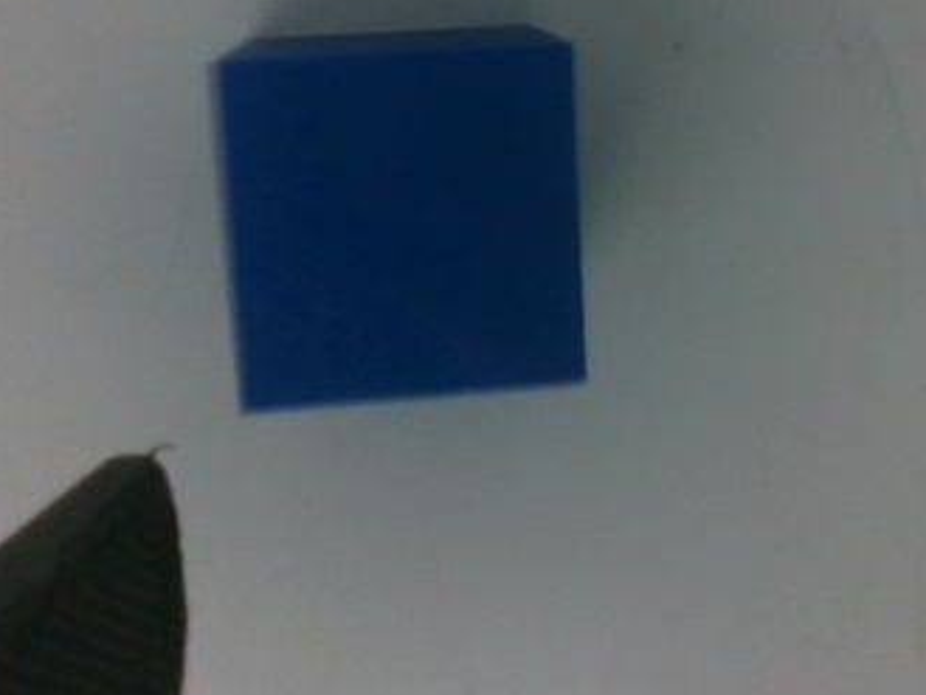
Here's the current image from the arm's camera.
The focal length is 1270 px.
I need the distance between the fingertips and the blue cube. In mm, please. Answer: 68 mm away.
